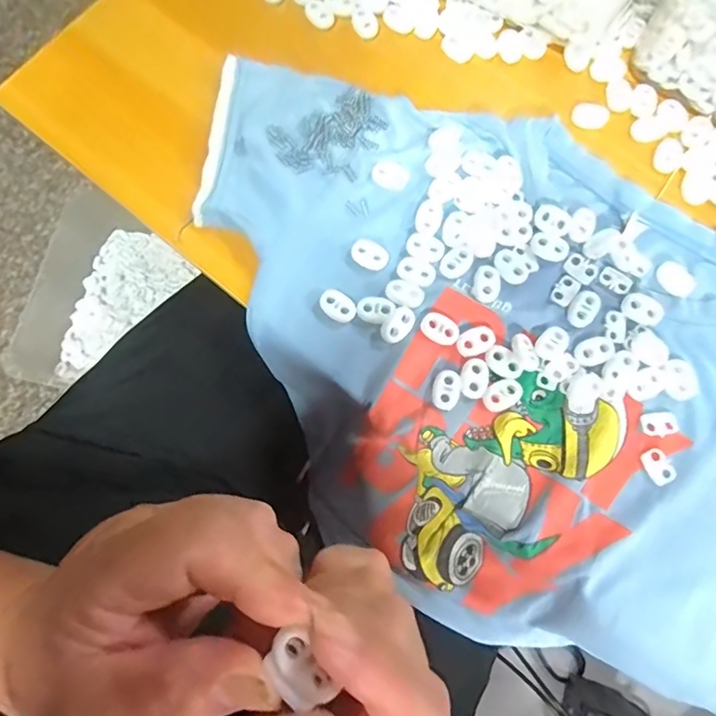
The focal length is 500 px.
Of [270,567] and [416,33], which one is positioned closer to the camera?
[270,567]

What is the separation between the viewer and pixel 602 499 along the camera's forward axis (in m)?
0.267

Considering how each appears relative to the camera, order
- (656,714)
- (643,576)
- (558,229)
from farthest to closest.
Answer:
(656,714) → (558,229) → (643,576)

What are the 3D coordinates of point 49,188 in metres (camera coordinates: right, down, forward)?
(-0.563, -0.310, 0.912)

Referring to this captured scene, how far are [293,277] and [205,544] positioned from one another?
18.4 centimetres

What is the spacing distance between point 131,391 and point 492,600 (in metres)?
0.265

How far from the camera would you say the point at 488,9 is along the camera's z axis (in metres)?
0.330

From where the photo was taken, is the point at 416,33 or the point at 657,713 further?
the point at 657,713

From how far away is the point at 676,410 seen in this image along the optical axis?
277mm

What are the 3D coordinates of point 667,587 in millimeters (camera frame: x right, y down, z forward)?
(160, 118, 258)

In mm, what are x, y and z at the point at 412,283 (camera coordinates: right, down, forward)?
(32, -43, 288)

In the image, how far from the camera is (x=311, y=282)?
29.5cm

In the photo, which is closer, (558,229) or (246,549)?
(246,549)

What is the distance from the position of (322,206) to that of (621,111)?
203 millimetres

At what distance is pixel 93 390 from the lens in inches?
13.33

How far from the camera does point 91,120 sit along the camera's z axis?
1.150ft

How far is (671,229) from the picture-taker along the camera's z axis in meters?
0.302

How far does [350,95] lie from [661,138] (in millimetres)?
199

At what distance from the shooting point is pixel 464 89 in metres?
0.329

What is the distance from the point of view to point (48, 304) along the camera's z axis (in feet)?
2.433

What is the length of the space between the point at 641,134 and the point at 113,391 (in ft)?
1.252

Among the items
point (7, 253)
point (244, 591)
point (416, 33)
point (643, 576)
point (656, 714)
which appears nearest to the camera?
point (244, 591)

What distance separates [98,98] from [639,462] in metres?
0.415
